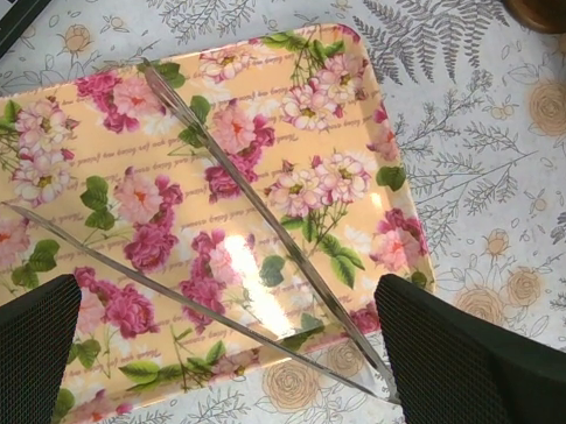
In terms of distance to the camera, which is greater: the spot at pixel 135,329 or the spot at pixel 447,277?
the spot at pixel 447,277

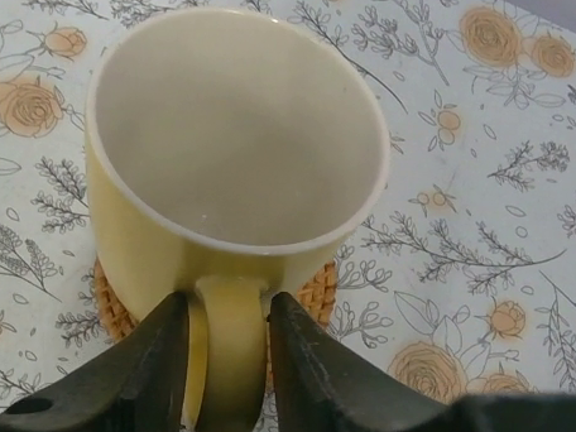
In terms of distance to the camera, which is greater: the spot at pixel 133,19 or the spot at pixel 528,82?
the spot at pixel 528,82

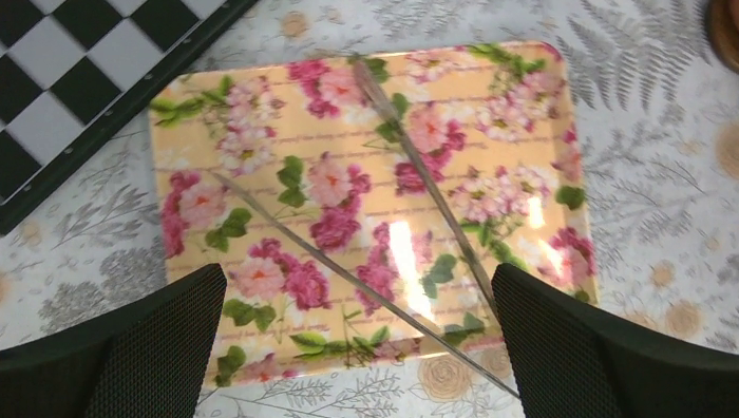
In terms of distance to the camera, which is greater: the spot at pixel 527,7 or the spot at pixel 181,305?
the spot at pixel 527,7

